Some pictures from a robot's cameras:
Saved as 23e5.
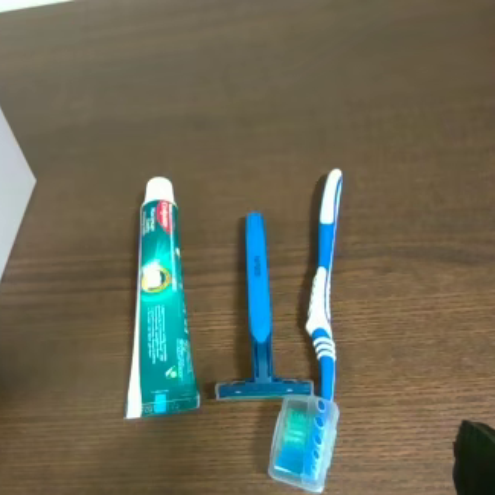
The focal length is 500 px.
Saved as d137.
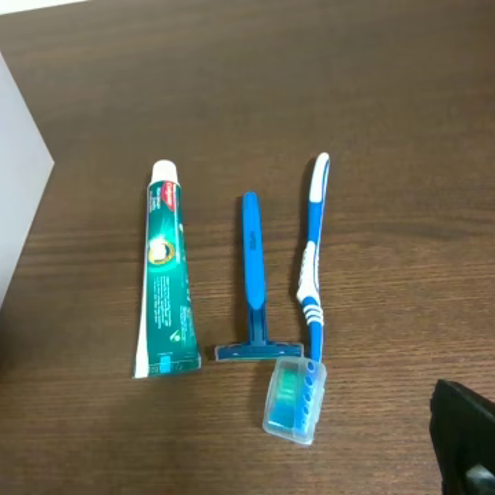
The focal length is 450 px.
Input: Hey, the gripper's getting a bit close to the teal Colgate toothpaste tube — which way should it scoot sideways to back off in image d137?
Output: Right
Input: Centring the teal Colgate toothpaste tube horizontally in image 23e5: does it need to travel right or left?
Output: Right
